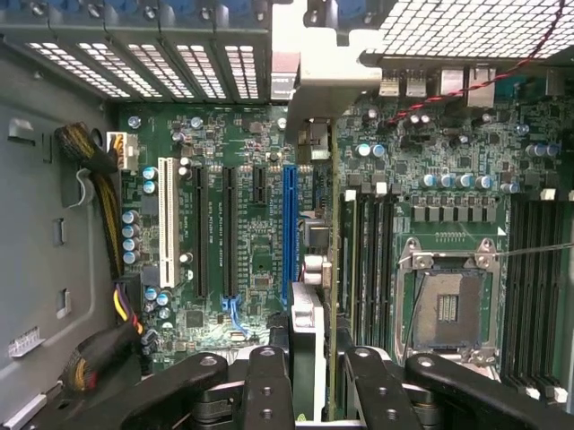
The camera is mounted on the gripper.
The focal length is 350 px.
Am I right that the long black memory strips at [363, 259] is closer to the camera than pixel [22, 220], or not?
Nope
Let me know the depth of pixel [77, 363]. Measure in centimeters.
The depth is 17.9 cm.
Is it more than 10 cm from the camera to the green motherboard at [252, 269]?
Yep
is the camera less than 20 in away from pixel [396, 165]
Yep
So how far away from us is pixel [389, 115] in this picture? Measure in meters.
It's 0.245 m away.
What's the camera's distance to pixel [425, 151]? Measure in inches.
Roughly 9.8 in.
